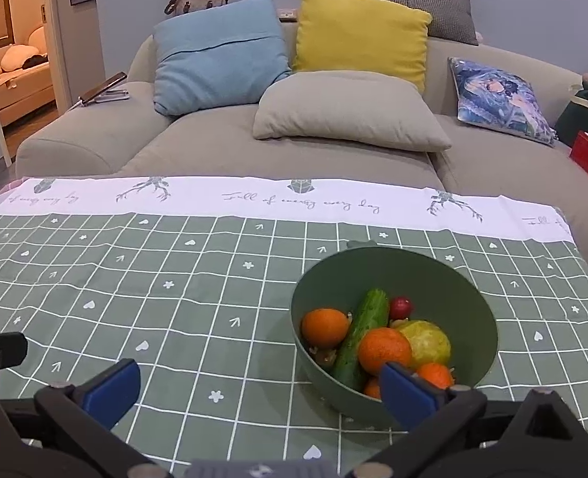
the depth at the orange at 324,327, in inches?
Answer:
about 13.6 in
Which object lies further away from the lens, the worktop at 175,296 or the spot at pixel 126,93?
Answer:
the spot at pixel 126,93
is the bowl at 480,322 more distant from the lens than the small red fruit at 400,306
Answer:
no
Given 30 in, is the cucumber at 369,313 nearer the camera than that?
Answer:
yes
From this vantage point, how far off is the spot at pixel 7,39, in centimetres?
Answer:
about 356.4 cm
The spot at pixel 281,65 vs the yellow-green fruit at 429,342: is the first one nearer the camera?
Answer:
no
